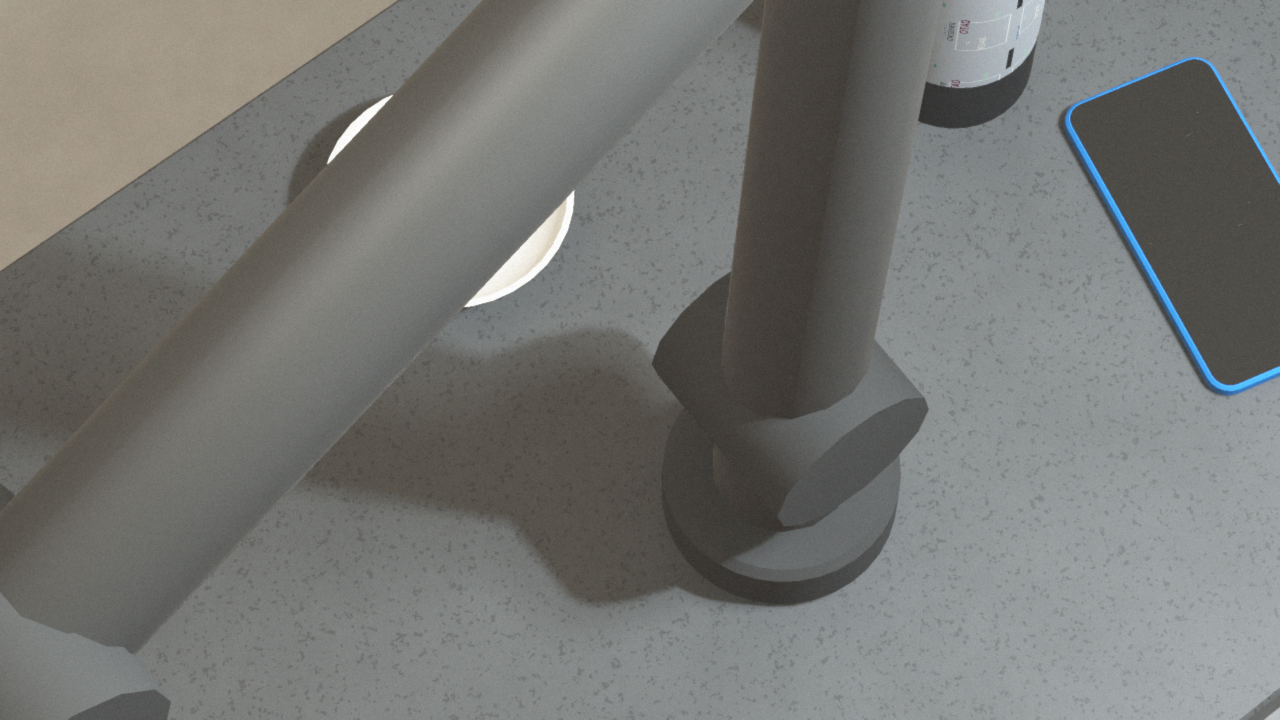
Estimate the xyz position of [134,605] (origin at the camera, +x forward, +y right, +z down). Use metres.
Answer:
(1.260, -0.155, 0.076)

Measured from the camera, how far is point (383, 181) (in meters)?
1.251

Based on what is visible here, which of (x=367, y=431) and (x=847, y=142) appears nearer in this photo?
(x=847, y=142)

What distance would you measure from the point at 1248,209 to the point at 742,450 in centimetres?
32.1

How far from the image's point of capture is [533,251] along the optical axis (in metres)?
1.869

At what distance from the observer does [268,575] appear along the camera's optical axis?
1815 millimetres

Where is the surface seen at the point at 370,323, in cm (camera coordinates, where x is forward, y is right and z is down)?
(125.3, -8.2, -1.1)

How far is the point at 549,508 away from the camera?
6.003ft

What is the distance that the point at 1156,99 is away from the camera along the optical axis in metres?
1.908

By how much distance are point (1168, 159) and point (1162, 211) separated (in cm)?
2.7

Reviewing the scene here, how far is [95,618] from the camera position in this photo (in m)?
1.257

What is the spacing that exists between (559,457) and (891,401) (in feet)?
0.697

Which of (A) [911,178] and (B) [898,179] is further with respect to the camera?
(A) [911,178]

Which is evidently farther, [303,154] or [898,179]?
[303,154]

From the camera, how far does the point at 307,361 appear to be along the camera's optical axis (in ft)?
4.105

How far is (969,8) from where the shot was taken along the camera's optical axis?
5.927 feet

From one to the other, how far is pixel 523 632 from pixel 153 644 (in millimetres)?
163
